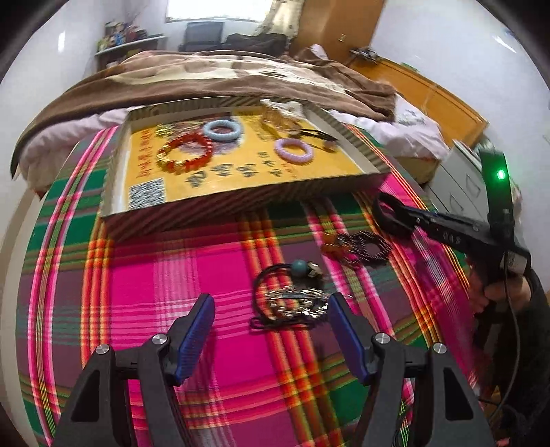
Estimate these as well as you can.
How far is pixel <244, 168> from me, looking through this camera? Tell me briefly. Maybe 22.3 centimetres.
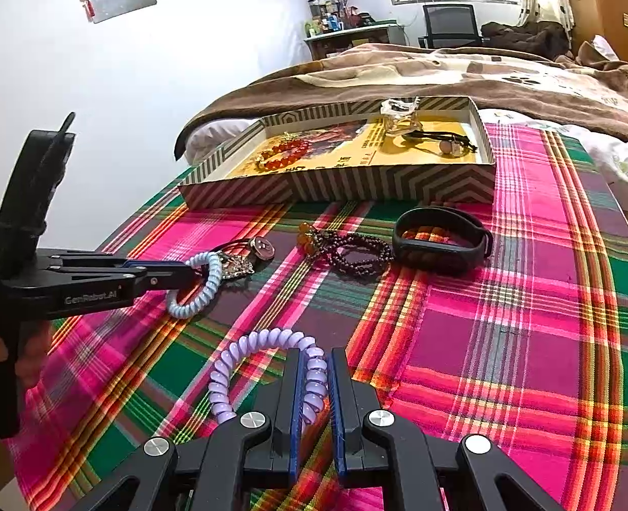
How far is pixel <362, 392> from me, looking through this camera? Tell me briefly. Maybe 8.6 centimetres.
